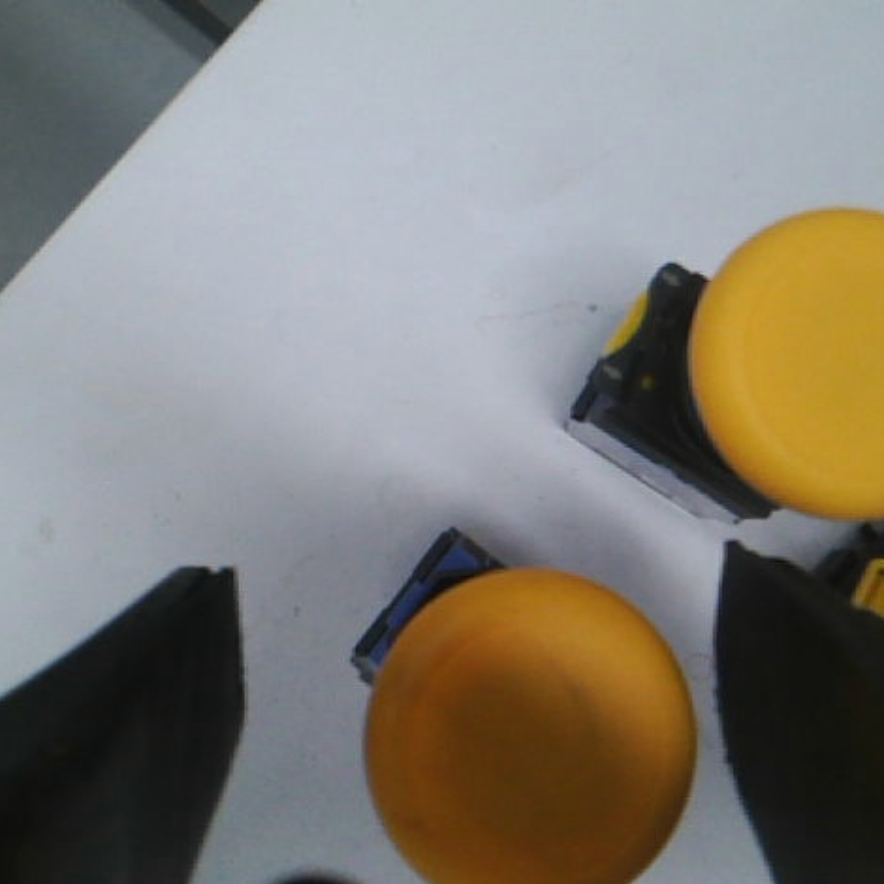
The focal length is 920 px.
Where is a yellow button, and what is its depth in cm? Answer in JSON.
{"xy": [531, 736], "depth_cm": 10.6}
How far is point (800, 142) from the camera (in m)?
0.199
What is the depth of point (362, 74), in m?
0.191
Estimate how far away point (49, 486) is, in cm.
17.6
